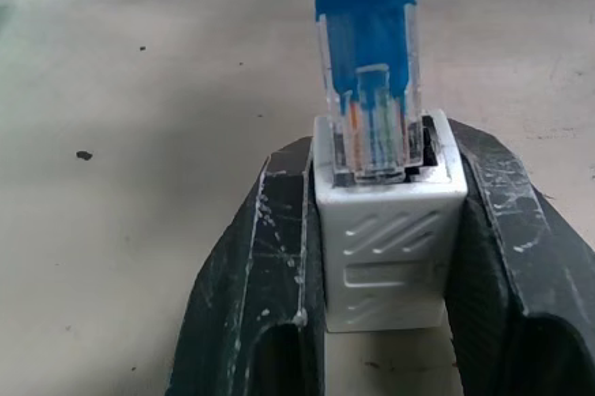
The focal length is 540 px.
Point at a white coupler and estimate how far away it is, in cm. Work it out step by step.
Pixel: (384, 230)
Edges: (322, 226), (459, 216)
Span in the image = √((459 − 322)² + (226 − 216)²) = 137 px
Real span ≈ 1.8 cm
Depth = focal length × real span / span in the image = 540 × 1.8 / 137 = 7.1 cm
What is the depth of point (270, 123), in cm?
12.5
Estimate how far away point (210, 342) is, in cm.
5.8
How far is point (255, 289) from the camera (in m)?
0.061
